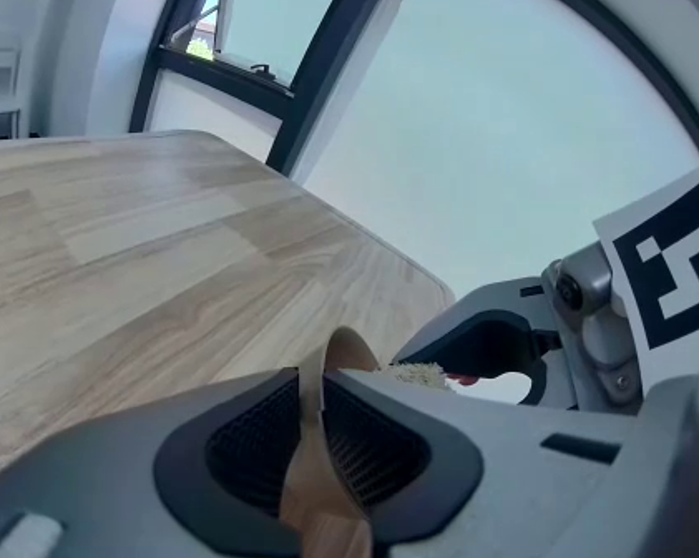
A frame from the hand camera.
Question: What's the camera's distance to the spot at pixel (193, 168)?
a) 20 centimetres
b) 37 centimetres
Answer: b

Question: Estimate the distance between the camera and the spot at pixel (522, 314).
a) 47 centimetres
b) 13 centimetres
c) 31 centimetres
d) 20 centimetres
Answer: b

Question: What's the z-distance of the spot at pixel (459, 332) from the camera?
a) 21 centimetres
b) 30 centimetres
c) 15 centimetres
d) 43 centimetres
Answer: c

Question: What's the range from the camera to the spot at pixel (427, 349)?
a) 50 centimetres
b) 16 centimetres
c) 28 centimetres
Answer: b

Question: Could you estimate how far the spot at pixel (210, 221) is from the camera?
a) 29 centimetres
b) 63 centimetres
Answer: a

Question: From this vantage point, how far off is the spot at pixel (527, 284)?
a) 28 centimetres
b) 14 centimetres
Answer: b

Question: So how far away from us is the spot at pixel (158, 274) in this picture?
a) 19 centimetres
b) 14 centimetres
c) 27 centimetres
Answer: a

